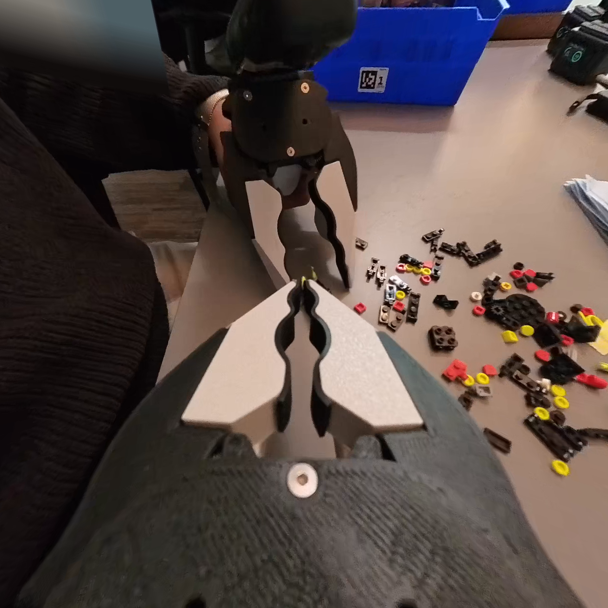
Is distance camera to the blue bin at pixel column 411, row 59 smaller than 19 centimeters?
No.
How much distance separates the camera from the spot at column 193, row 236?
Approx. 124.0 centimeters.
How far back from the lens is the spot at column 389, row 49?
Approx. 34.5 centimeters.
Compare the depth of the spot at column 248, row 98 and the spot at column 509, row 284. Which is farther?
The spot at column 509, row 284.
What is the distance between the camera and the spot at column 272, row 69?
Approx. 15.8 centimeters.
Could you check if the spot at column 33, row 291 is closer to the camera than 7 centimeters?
No.
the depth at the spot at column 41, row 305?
Approx. 15.8 centimeters.
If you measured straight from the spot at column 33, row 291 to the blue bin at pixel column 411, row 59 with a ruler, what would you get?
Approx. 49.4 centimeters.
